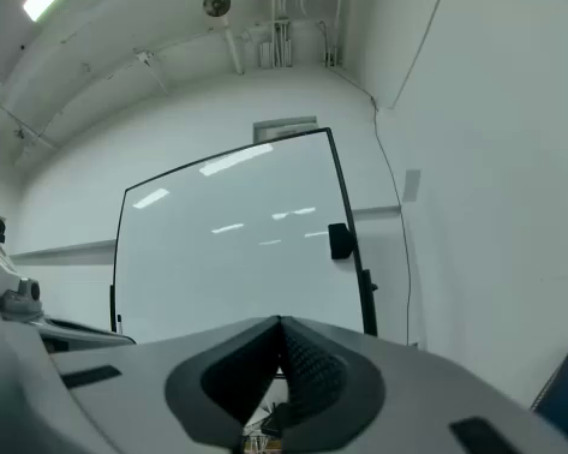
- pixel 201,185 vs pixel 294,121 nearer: pixel 201,185
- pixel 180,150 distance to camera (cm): 119
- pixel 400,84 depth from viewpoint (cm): 84
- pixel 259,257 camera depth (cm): 61
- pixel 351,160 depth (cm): 106
